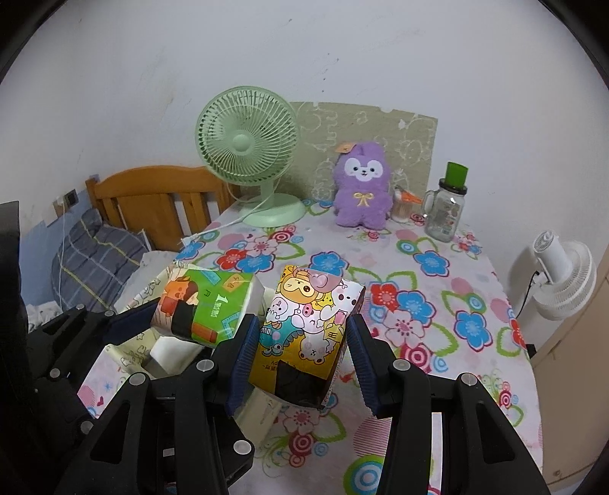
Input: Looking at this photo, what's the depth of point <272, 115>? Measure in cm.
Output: 37.1 cm
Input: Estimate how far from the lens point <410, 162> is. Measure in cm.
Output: 54.4 cm
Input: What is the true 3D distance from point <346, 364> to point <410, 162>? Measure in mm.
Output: 533 mm
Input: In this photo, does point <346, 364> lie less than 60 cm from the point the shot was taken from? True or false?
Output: True
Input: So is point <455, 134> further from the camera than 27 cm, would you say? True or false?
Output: True
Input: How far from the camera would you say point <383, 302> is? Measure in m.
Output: 0.359 m
